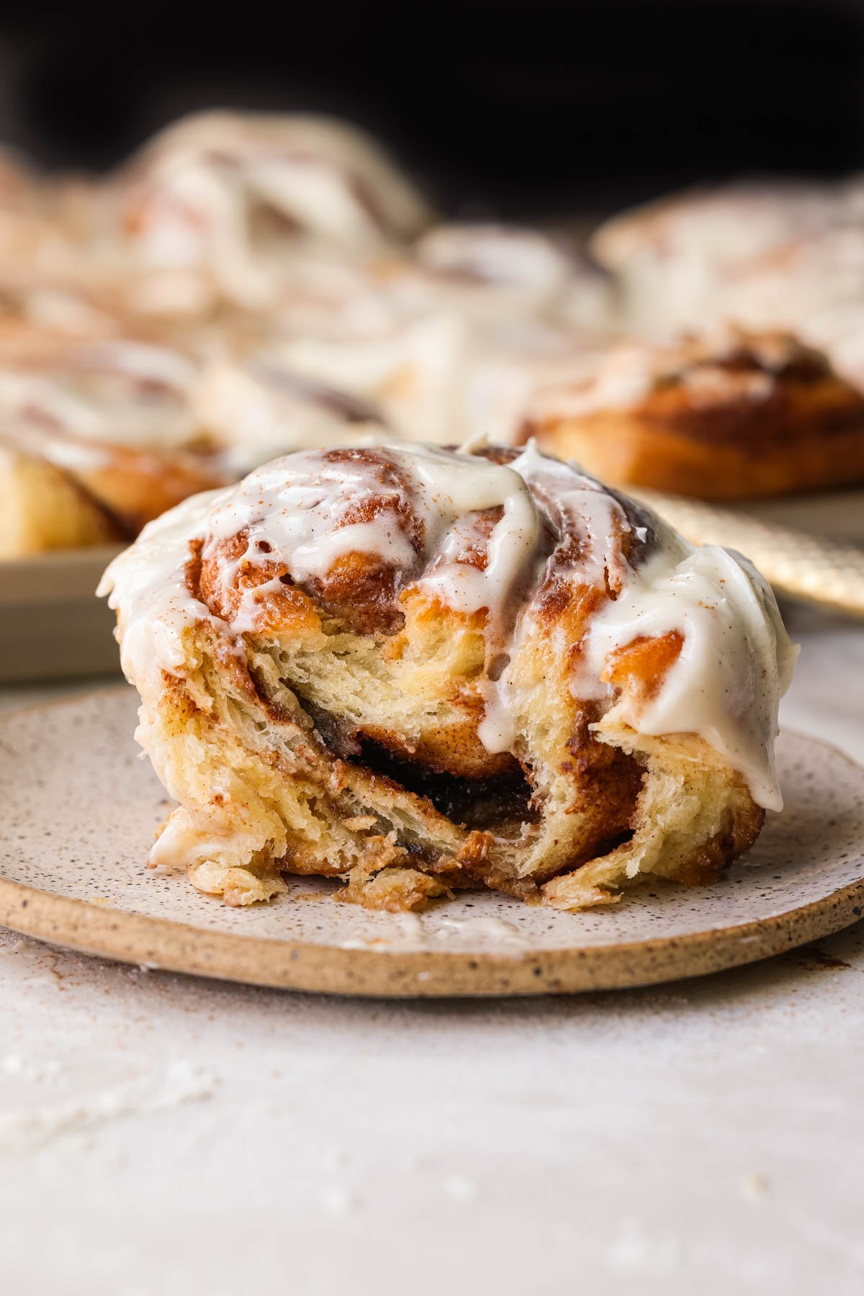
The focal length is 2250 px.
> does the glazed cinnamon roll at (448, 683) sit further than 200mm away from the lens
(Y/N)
Y
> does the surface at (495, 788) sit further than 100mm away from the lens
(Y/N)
Y
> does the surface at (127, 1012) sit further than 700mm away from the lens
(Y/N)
N
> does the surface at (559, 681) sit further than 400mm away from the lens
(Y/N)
N
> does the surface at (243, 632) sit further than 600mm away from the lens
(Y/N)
N
